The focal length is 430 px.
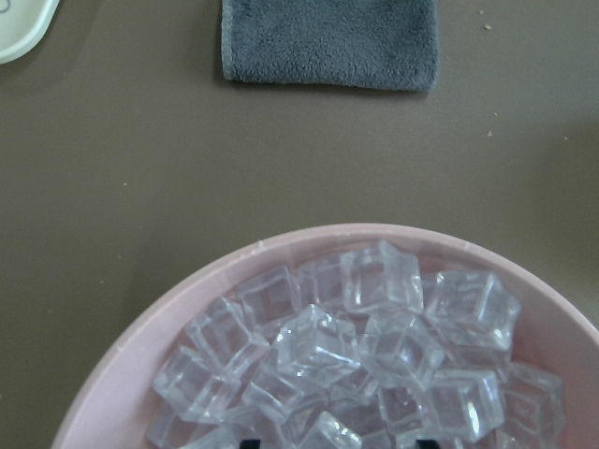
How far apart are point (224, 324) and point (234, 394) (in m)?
0.029

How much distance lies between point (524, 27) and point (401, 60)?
0.297ft

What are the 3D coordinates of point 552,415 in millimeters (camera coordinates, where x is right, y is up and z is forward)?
(96, -74, 165)

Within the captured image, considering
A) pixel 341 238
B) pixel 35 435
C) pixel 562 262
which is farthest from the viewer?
pixel 562 262

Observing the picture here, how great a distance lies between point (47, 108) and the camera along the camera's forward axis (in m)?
0.242

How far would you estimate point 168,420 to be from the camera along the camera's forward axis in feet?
0.572

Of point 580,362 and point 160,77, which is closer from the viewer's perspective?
point 580,362

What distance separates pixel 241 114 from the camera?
0.248 metres

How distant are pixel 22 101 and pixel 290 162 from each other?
153 mm

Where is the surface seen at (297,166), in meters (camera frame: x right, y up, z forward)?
(-0.002, 0.032, 0.245)

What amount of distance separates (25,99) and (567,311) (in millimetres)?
280

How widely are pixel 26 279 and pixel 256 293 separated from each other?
0.469 ft

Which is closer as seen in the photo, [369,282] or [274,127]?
[369,282]

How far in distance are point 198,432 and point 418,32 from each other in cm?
23.1

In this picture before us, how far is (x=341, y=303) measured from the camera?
6.22 inches

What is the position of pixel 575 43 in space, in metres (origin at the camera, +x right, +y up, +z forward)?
(0.171, 0.112, 0.268)

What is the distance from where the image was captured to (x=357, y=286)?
15.5cm

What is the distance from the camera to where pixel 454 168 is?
251 mm

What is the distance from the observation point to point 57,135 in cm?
24.0

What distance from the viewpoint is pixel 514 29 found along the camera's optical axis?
10.49 inches

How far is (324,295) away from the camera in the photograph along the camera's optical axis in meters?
0.160

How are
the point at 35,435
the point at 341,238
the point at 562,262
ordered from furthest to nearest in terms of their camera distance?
the point at 562,262 → the point at 35,435 → the point at 341,238
